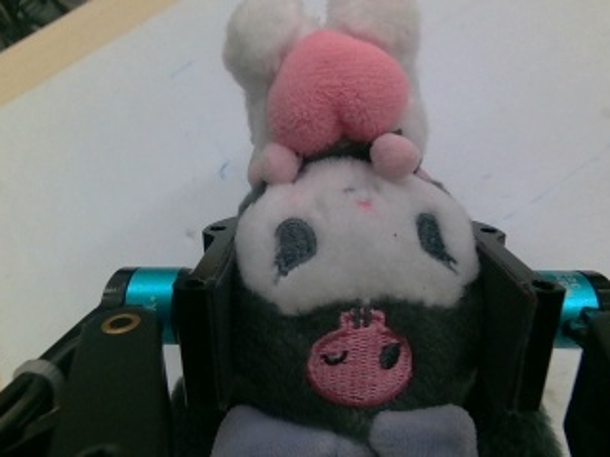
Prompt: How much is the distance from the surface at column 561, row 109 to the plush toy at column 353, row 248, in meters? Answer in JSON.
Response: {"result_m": 0.16}

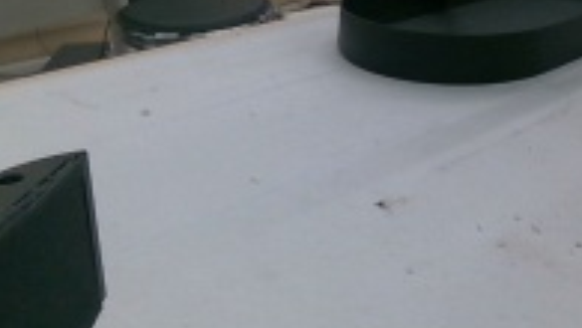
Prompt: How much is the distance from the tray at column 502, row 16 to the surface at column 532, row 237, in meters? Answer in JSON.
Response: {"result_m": 0.31}

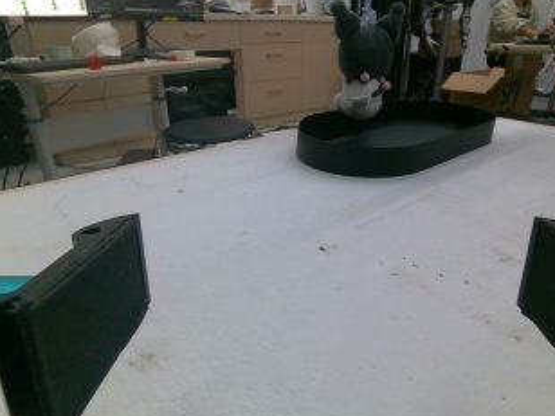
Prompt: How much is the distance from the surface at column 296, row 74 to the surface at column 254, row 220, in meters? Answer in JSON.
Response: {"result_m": 2.96}

